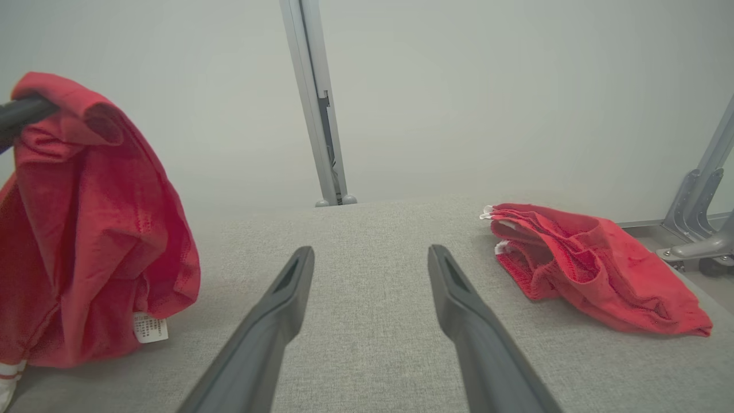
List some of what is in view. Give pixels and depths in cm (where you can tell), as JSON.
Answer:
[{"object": "garment", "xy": [98, 229], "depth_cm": 16.6}, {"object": "small white label", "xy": [149, 328]}, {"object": "grey upright post", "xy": [319, 104], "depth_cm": 65.3}]

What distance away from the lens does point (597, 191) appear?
0.761m

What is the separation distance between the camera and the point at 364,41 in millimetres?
581

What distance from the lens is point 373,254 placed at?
0.326 m

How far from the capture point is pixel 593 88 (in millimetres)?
622

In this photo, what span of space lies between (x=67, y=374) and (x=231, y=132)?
0.573 metres

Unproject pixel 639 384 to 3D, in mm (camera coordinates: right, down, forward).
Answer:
(187, 106, 182)

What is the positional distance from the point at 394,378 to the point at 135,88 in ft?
2.605

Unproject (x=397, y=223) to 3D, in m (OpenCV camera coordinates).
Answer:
(0.043, -0.008, 0.389)

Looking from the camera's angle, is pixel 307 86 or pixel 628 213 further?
pixel 628 213

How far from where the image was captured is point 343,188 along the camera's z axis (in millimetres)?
767

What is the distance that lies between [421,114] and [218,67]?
45.7 centimetres

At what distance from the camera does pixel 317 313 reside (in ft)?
0.843

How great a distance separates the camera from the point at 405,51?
59.0 cm

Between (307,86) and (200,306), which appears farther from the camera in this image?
(307,86)

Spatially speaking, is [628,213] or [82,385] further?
[628,213]

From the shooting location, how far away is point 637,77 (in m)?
0.608

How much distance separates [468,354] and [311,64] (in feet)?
2.232
